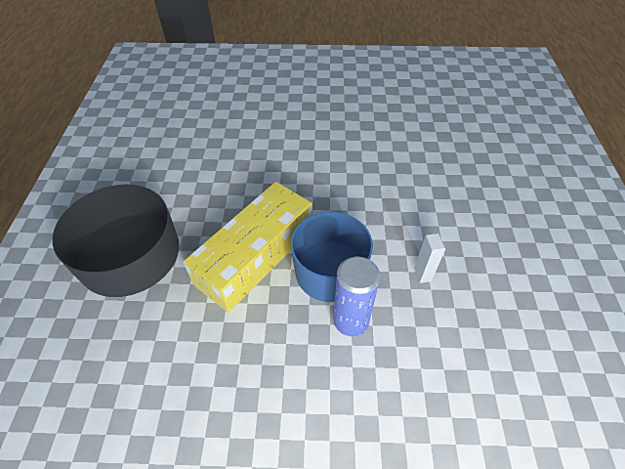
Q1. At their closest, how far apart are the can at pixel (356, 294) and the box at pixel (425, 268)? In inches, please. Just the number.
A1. 4.0

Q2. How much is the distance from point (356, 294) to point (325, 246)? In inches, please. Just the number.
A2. 7.8

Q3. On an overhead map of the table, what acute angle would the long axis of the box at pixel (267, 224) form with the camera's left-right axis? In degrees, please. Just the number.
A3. 52

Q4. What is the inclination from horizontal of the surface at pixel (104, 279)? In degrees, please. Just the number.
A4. 89

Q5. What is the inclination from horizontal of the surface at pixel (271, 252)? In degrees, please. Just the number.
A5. 90

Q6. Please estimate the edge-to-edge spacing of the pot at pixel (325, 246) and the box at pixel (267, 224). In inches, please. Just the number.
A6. 0.6

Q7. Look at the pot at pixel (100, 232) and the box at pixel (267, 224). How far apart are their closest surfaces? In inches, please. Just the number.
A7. 1.9

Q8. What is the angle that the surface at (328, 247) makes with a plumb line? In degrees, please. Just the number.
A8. 90

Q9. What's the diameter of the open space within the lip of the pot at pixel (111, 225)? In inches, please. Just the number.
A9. 6.5

